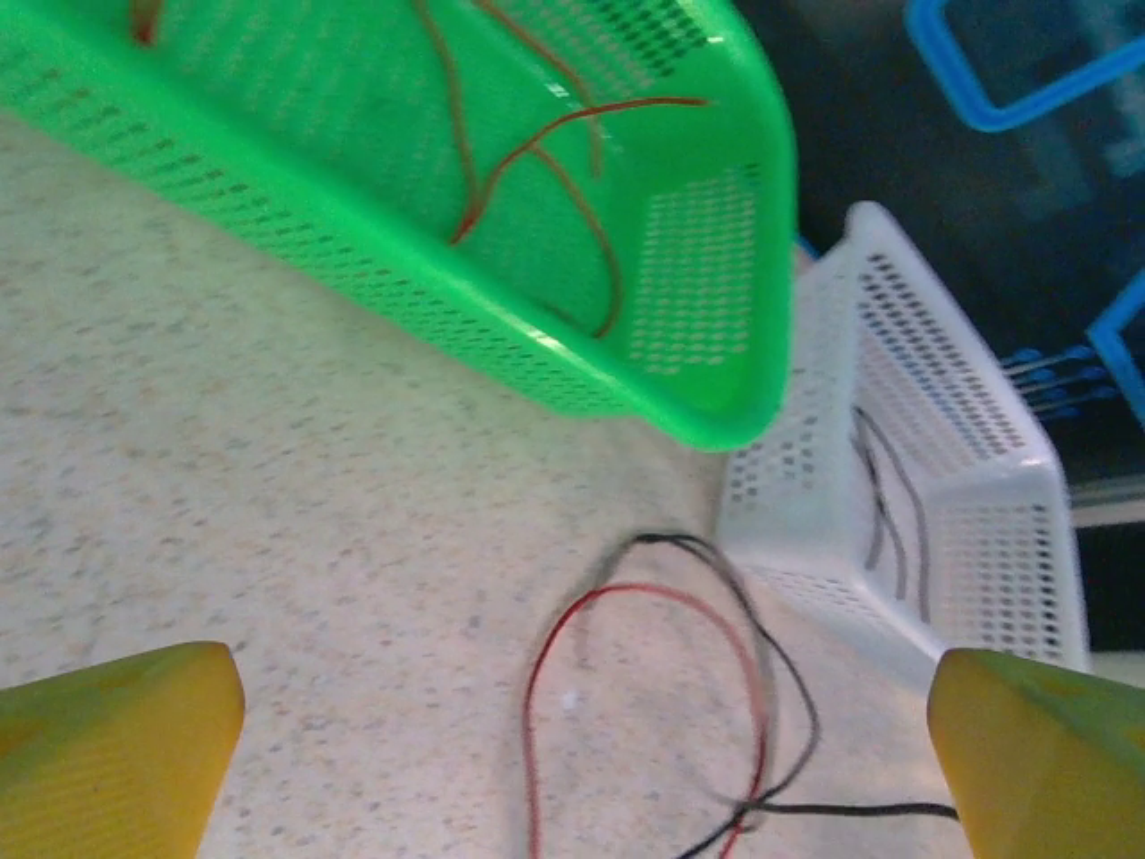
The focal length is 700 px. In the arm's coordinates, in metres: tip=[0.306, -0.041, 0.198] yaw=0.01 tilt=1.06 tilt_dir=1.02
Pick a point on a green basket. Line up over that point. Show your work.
Green basket: pixel (292, 120)
Going straight down, the gripper lands at: (183, 684)
Offset right in the picture: about -0.004 m
Offset up in the picture: about 0.221 m
Picture right, in the arm's axes = (cos(yaw), sin(yaw)) = (cos(0.01), sin(0.01)) = (1.000, 0.010)
Picture up, in the arm's axes = (-sin(yaw), cos(yaw)) = (-0.010, 1.000)
Move = offset right * picture right + offset up * picture up = -0.004 * (1.000, 0.010) + 0.221 * (-0.010, 1.000) = (-0.006, 0.221) m
Goal = tip + move = (0.306, -0.041) + (-0.006, 0.221) = (0.300, 0.180) m
Length of the move = sqrt((-0.006)^2 + 0.221^2) = 0.221 m
Lined up before the move (within 0.02 m)? 0.221 >= 0.02, so no
